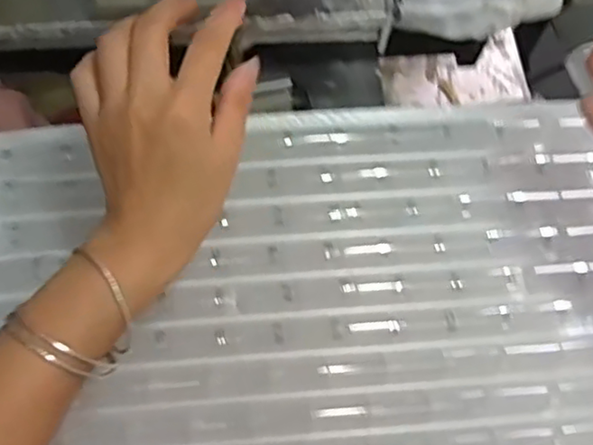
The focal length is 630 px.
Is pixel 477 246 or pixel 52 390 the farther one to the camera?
pixel 477 246

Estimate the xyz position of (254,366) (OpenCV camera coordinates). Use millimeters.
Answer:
(-27, 92, 390)

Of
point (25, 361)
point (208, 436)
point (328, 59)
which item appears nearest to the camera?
point (25, 361)

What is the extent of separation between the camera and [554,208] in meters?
0.451

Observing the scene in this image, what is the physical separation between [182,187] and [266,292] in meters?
0.117

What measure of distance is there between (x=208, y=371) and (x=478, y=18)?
290 mm

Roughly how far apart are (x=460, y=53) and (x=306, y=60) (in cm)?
11.5

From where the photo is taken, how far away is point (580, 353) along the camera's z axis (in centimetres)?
40.7

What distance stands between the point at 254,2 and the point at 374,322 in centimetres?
20.7

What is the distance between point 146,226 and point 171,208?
0.015m

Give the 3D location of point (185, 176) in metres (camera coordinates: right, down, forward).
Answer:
(-0.055, -0.021, 0.317)

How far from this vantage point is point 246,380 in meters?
0.388

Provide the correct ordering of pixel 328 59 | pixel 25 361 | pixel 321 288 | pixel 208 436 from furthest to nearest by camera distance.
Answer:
pixel 328 59 > pixel 321 288 > pixel 208 436 > pixel 25 361

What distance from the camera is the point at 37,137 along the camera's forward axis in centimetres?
44.2

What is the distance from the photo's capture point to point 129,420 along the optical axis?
14.82 inches

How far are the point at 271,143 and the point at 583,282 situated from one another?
235 millimetres

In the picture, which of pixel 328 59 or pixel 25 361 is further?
pixel 328 59

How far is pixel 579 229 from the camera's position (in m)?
0.442

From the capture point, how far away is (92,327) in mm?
302

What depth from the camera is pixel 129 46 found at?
0.324 meters

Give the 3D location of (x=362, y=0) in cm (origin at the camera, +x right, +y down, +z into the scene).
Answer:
(3.8, -12.8, 39.6)

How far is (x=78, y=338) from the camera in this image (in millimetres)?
300

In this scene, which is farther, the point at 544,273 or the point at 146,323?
the point at 544,273
